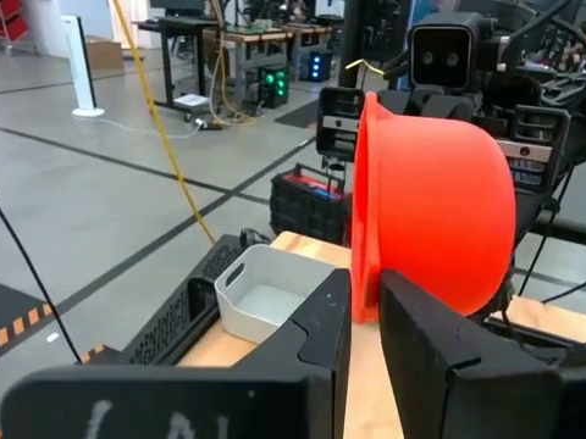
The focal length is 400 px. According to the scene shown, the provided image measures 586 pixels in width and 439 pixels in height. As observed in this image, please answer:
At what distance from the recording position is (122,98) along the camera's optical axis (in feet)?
16.297

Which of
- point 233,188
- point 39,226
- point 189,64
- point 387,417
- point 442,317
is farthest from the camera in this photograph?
point 189,64

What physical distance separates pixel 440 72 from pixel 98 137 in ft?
13.170

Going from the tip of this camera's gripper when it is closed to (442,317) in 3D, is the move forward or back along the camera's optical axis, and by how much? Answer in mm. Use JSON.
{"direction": "back", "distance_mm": 35}

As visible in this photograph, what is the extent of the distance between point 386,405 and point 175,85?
498.0 centimetres

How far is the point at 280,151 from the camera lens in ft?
12.078

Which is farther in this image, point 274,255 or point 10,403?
point 274,255

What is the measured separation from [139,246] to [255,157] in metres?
1.524

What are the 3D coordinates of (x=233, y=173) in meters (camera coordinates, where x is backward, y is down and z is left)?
(-3.215, -0.365, 0.465)

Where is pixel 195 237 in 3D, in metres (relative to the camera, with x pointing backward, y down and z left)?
(-2.382, 0.104, 0.565)

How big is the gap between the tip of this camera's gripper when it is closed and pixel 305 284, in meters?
0.545

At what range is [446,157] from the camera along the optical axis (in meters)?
0.121

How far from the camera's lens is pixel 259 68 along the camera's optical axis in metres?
4.837

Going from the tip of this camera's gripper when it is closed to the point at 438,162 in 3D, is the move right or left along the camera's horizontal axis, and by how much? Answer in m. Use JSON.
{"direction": "right", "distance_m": 0.026}

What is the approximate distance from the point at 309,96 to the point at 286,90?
49.8cm

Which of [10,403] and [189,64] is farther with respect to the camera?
[189,64]

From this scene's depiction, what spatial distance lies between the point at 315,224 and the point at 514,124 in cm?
189.1

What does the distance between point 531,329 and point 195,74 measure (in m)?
4.552

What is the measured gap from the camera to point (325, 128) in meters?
0.332

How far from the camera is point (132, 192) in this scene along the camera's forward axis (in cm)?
286.3

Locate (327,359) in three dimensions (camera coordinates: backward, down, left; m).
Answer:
(-0.060, 0.021, -0.005)

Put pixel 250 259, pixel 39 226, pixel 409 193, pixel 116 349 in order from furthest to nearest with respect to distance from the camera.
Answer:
pixel 39 226 → pixel 116 349 → pixel 250 259 → pixel 409 193

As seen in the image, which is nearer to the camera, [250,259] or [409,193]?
[409,193]

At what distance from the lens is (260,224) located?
2.553 m

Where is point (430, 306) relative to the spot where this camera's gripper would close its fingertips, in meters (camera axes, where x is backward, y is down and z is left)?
(0.030, -0.002, -0.008)

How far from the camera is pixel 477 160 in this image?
0.393 ft

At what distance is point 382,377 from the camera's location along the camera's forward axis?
0.531 m
